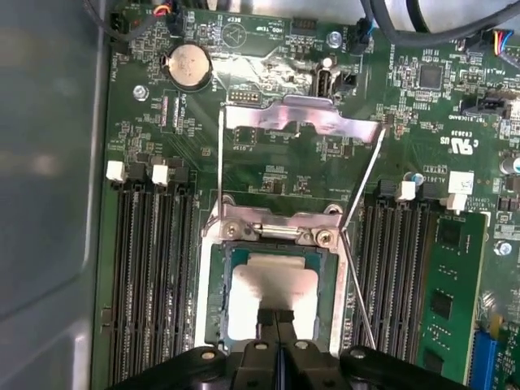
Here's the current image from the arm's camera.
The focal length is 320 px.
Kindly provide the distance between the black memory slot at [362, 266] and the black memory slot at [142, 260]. 11.2 cm
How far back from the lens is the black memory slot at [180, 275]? 16.4 cm
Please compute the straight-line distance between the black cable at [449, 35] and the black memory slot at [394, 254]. 11.1 cm
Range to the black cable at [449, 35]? 15.5 cm
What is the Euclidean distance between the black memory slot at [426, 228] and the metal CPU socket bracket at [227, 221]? 10.0 cm
